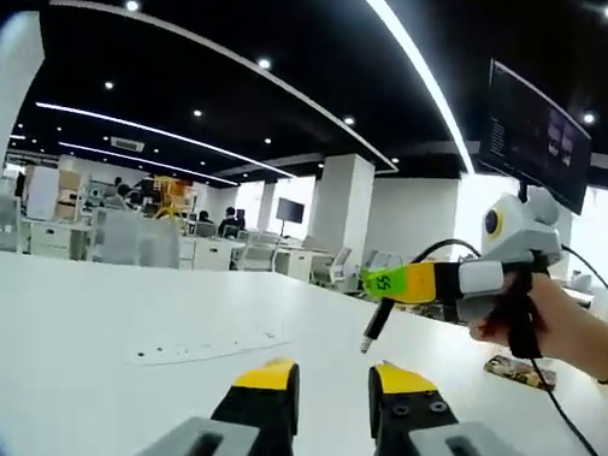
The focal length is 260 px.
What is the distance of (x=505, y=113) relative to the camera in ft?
1.688

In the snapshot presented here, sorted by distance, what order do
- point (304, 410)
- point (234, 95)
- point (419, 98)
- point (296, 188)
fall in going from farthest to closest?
point (296, 188) > point (234, 95) > point (419, 98) > point (304, 410)

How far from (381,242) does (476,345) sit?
15.959 ft

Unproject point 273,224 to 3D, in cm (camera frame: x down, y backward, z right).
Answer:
(-8.2, -563.0, -66.7)

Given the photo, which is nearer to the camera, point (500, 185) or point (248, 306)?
point (248, 306)

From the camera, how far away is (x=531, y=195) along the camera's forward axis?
15.6 cm

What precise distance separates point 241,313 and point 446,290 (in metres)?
0.455

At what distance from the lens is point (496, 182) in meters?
3.350

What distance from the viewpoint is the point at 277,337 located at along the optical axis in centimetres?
41.7

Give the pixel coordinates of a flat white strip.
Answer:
(211, 348)

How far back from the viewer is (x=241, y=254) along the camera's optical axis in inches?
99.03

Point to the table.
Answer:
(69, 331)

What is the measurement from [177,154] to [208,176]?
1021 mm

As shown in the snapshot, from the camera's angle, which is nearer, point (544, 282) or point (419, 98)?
point (544, 282)

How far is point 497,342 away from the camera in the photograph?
0.535ft

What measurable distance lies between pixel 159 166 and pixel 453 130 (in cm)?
635.7

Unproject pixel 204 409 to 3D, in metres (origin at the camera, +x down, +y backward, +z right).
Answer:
(0.175, -0.190, -0.105)

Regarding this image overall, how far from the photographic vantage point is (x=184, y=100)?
10.982 feet

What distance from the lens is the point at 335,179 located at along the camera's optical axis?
14.634 feet
